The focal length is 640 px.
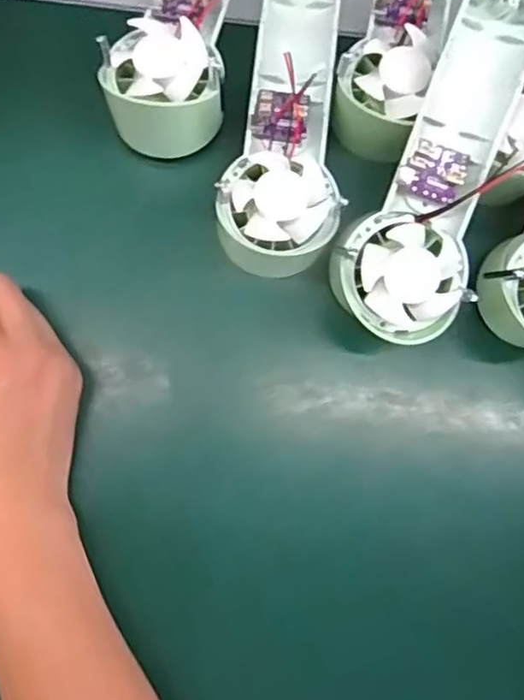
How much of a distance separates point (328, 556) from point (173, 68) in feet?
1.314

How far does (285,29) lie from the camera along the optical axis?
13.76 inches

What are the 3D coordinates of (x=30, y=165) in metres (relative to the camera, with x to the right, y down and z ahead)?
(-0.141, -0.112, 0.376)

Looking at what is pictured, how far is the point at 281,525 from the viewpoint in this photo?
1.849ft

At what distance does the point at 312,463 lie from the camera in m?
0.562

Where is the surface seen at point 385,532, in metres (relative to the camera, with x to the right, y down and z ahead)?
(0.096, 0.144, 0.529)

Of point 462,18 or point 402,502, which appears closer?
point 462,18

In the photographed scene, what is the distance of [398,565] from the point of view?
518 mm

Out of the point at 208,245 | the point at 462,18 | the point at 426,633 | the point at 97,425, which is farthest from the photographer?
the point at 97,425

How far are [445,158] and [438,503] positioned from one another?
29.4cm

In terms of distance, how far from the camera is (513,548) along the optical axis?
1.555 ft

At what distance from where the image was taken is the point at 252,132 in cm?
33.1

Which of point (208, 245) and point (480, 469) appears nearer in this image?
point (208, 245)

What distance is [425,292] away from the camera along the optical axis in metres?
0.306

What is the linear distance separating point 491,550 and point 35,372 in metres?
0.356

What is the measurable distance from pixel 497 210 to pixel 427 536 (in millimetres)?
264

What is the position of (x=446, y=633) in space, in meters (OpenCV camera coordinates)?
(0.131, 0.202, 0.485)

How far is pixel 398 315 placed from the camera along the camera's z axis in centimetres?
31.2

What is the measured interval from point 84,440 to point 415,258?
386 mm

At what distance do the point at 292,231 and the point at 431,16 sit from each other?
0.155 metres

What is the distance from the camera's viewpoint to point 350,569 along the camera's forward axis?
21.05 inches

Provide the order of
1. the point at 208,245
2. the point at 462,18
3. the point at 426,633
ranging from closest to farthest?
the point at 462,18 → the point at 208,245 → the point at 426,633

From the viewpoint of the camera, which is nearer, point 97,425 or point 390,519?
point 390,519
